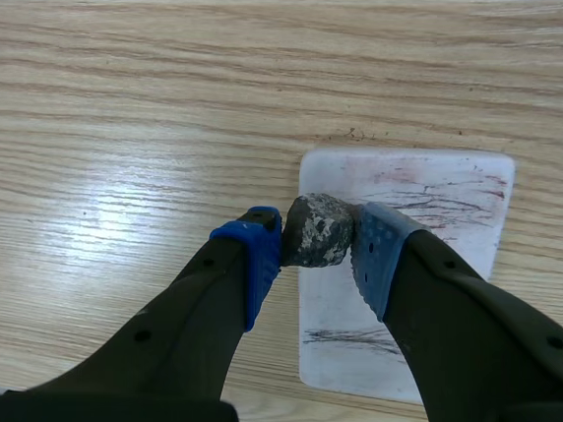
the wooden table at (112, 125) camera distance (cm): 13.8
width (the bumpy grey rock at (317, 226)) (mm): 23
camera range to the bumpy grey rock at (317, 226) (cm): 12.4
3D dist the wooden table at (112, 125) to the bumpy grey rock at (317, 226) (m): 0.082
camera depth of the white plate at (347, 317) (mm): 138
